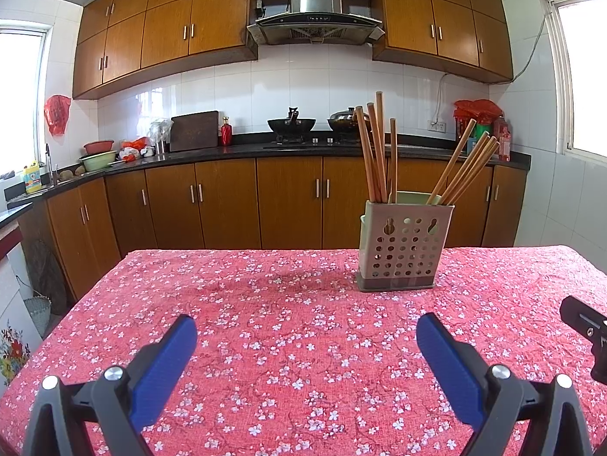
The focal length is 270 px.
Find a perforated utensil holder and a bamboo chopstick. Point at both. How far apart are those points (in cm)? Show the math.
Perforated utensil holder: at (404, 235), depth: about 36.3 cm
Bamboo chopstick: at (358, 109), depth: about 24.3 cm
Difference in the image plane: about 15.1 cm
Depth difference = 36.3 - 24.3 = 12.0 cm
Distance = sqrt(difference in the image plane^2 + depth difference^2) = sqrt(15.1^2 + 12.0^2) = 19.3 cm
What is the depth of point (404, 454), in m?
0.163
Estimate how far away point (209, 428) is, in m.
0.187
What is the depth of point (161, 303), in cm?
35.4
